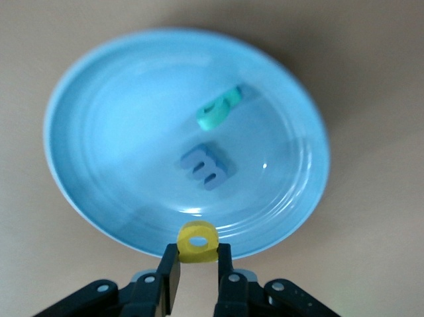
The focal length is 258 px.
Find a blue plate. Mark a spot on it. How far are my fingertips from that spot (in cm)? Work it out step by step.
Where the fingertips would meet: at (197, 258), depth ≈ 16.4 cm
Blue plate: at (86, 85), depth ≈ 16.1 cm
Forward = object depth − fingertip depth = 16.1 − 16.4 = -0.3 cm
Right of the fingertips ≈ -7.1 cm
Down from the fingertips ≈ -11.0 cm
Straight-line distance = √(forward² + right² + down²) = √((-0.3)² + (-7.1)² + (-11.0)²) = 13.1 cm
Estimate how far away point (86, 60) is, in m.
0.147
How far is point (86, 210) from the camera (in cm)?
20.9
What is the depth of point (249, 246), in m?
0.225
